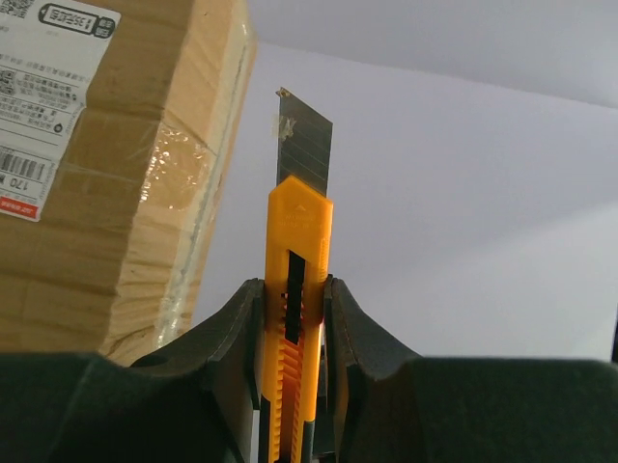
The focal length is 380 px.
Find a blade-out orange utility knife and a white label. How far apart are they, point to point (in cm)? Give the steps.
Blade-out orange utility knife: pixel (299, 226), depth ≈ 13.3 cm
White label: pixel (54, 42), depth ≈ 20.5 cm
Offset across the image ≈ 17.1 cm
Depth offset = 20.5 − 13.3 = 7.2 cm
Total distance = √(offset across the image² + depth offset²) = √(17.1² + 7.2²) = 18.6 cm
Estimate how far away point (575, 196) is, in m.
0.785
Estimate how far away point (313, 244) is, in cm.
13.4
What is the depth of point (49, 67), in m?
0.203
